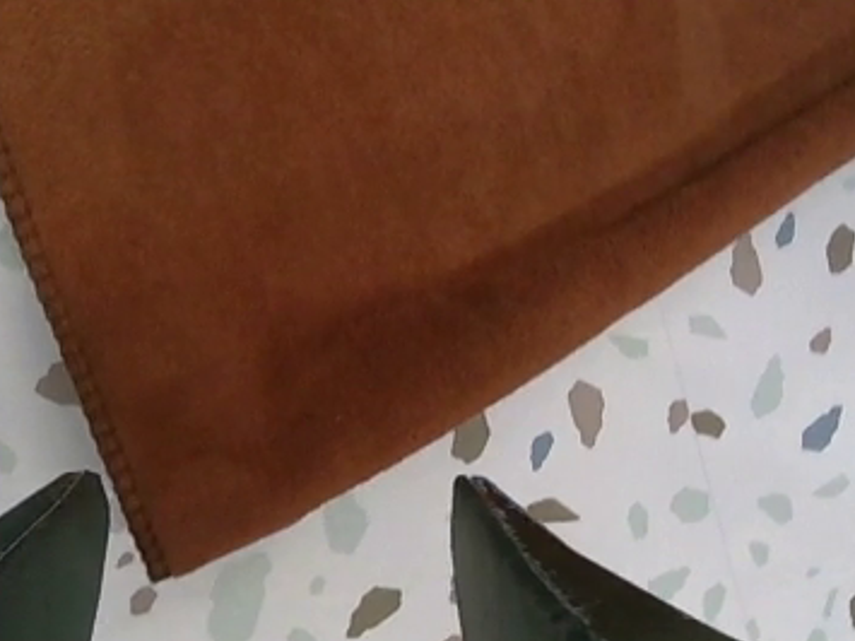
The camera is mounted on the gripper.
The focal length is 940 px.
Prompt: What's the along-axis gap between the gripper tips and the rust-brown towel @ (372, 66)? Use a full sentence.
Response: In the gripper's forward direction, the gap from the tips to the rust-brown towel @ (372, 66) measures 13.4 cm.

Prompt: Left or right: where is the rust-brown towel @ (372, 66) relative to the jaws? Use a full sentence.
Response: To center on the rust-brown towel @ (372, 66), the arm must translate right.

